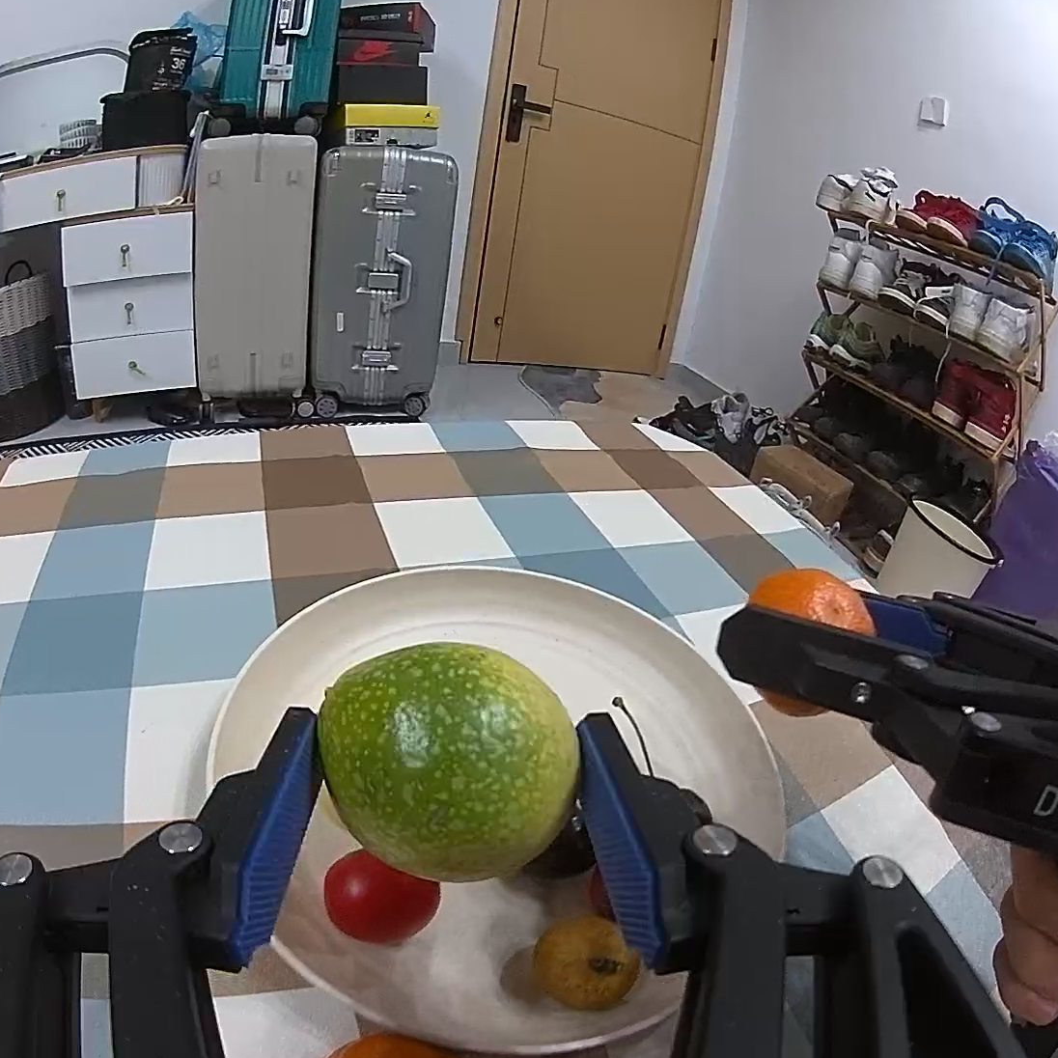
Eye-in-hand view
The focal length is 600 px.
The breadth of the speckled green fruit @ <450, 755> is about 4.8 centimeters.
In the comparison between the speckled green fruit @ <450, 755> and the white plate @ <455, 986>, the closer to the camera is the speckled green fruit.
Measured in 3D, the distance from the orange @ <803, 594> to the white plate @ <455, 986> is 14.5 centimeters.
